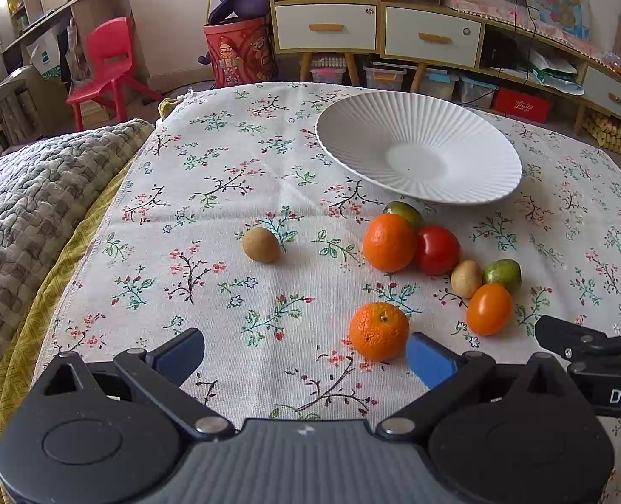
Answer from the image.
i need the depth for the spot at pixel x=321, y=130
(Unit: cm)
29.0 cm
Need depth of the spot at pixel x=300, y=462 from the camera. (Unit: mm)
49 mm
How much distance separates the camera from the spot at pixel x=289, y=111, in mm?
398 mm
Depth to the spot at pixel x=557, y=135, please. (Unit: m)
0.401 m
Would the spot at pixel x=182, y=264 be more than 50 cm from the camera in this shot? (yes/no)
no
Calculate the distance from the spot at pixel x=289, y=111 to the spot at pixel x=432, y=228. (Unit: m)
0.272 m
